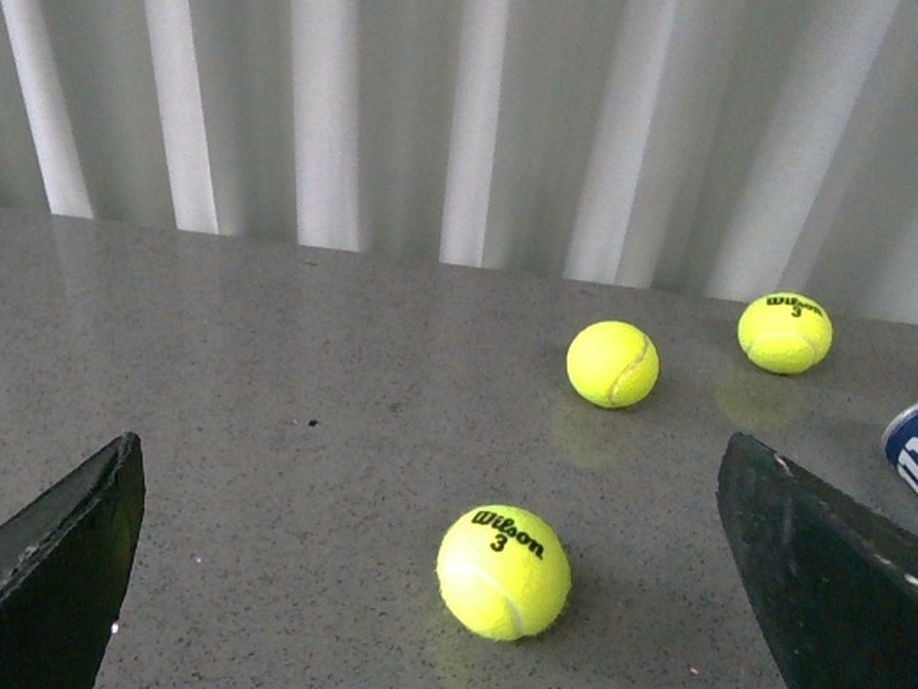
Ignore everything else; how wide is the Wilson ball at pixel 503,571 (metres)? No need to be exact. 0.07 metres
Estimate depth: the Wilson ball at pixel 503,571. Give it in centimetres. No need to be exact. 35 centimetres
